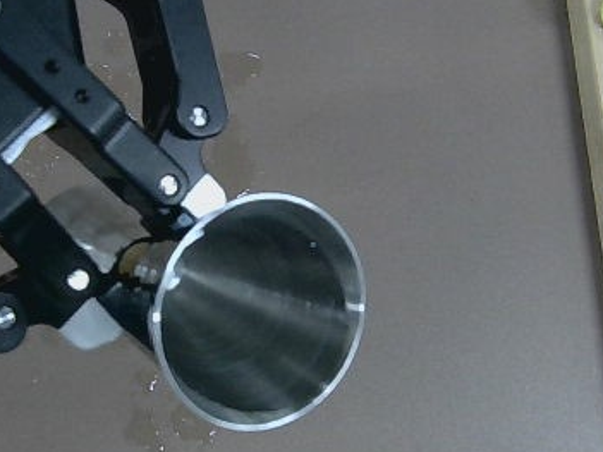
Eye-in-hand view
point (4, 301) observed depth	0.179 m
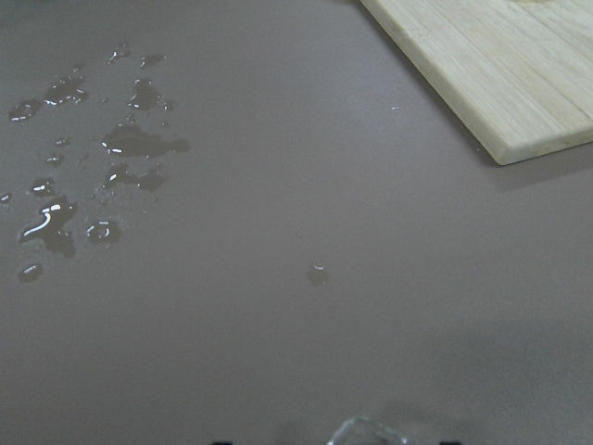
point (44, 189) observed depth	0.293 m
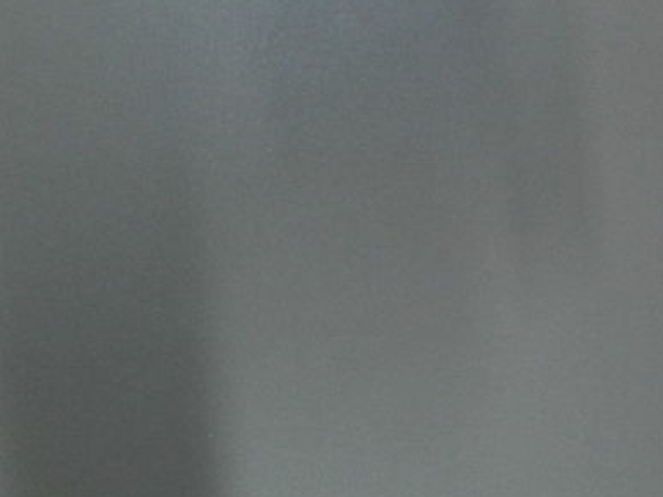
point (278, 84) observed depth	0.381 m
